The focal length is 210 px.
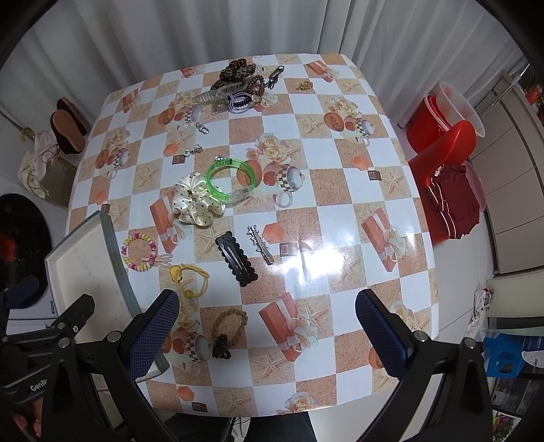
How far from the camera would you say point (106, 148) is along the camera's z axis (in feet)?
1.134

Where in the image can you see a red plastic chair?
(445, 143)

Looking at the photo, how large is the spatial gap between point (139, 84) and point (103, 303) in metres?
0.566

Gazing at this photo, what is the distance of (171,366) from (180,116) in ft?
1.528

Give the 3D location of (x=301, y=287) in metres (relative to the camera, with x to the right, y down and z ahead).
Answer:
(0.049, 0.078, 0.287)

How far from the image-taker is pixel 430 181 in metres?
0.612

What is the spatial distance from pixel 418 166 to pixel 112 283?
1.015 m

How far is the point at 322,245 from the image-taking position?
0.301 m

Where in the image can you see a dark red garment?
(452, 203)

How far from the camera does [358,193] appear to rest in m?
0.319

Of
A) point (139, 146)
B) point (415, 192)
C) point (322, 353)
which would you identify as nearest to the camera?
point (322, 353)

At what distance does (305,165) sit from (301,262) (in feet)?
0.522

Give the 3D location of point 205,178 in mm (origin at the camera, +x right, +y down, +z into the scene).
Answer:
(-92, -80, 297)

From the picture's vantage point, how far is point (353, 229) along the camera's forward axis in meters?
0.306

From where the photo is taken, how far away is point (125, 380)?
0.045m

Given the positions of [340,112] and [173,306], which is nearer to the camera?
[173,306]

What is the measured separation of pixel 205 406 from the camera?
238mm

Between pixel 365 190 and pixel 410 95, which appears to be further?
pixel 410 95

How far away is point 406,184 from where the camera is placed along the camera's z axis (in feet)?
1.037
